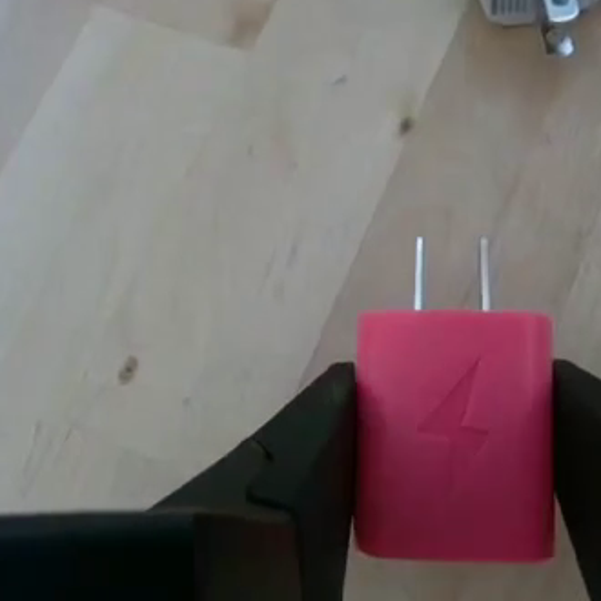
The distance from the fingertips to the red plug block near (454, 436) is 2.0 cm.
